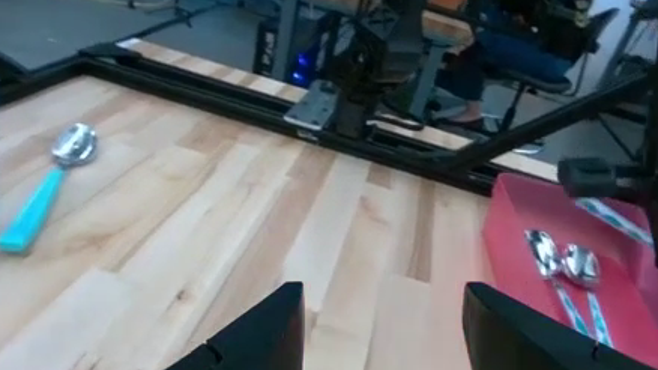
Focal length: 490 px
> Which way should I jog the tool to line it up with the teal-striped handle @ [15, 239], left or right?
left
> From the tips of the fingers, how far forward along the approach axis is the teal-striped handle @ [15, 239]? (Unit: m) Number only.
0.229
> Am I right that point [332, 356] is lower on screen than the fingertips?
yes
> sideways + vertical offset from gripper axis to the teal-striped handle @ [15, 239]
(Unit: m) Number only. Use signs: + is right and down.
[-0.248, 0.079]
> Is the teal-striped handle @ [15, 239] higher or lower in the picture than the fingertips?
higher
